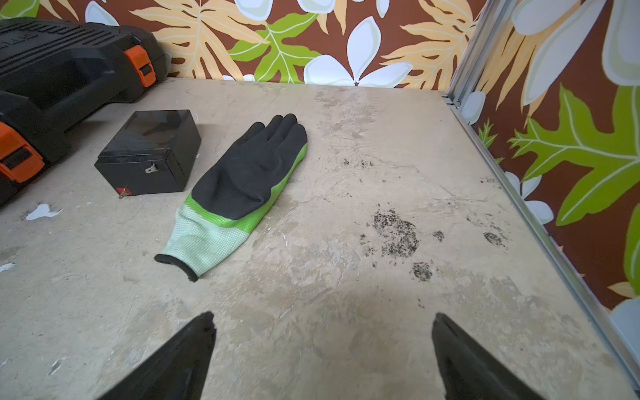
### Taking depth into account, what's the distance between point (51, 201) and point (67, 388)? (Unit: mm) A rough figure will do. Say it as you would aloud.
two hundred one millimetres

### From this vantage point, how far off is point (342, 277)? (Unit: mm) A rough figure will do. Say it as you would aloud.
two hundred twelve millimetres

### Please estimate how far point (417, 347) lies from point (363, 243). (Unit: mm) A rough figure will do. Say it as you would aloud.
ninety-three millimetres

### What is the direct line distance between point (379, 282) and point (342, 277)? (Unit: mm) A rough figure will do. Say it as you would aloud.
thirty-four millimetres

### camera to point (417, 347) distance pls
(Unit: mm) A rough figure will do. Say it as you would aloud.
one hundred eighty millimetres

### Guess how far point (51, 201) is from the lens. (Unit: mm) A rough figure will do. Say it as you would aloud.
two hundred fifty-four millimetres

### Estimate the distance between the camera and point (363, 243). (Unit: mm) A rough figure will do. Say it as you would aloud.
two hundred thirty-six millimetres

